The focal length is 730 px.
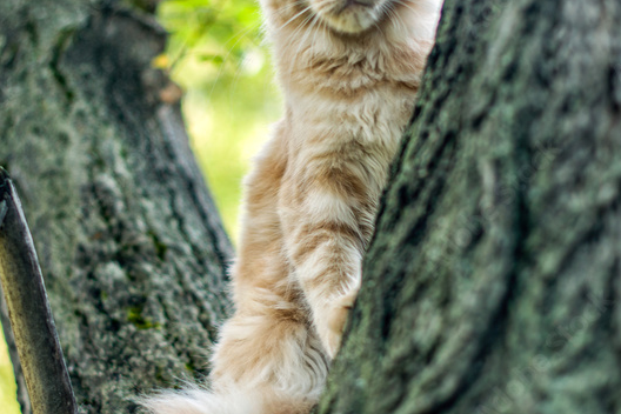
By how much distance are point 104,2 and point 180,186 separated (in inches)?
29.6

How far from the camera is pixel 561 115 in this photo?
0.90 metres

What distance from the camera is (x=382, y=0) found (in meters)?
2.21

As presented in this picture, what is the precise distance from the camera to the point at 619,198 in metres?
0.84

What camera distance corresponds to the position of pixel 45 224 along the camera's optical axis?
7.07 feet

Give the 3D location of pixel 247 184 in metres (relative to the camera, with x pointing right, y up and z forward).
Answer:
(-0.21, 0.08, 2.39)

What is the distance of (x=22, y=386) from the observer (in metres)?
2.05

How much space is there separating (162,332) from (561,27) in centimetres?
140

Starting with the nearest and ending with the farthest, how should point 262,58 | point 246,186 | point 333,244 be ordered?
1. point 333,244
2. point 246,186
3. point 262,58

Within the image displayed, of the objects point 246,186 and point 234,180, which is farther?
point 234,180

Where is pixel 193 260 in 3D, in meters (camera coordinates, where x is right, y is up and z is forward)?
(-0.36, -0.16, 2.20)

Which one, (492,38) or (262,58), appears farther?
(262,58)

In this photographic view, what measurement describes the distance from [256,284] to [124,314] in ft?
1.26

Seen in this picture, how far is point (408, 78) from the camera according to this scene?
2135mm

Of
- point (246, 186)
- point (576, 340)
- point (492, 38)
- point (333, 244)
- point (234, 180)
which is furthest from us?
point (234, 180)

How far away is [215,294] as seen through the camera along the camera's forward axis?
7.28 feet

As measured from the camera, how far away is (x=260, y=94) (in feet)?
17.4

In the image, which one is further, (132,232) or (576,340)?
(132,232)

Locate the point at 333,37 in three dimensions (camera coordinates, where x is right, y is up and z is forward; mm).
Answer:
(66, 520, 2258)

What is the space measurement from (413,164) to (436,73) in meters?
0.15

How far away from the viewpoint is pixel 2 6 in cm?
255

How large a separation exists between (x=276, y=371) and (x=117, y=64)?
4.20ft

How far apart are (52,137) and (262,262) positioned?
0.81 metres
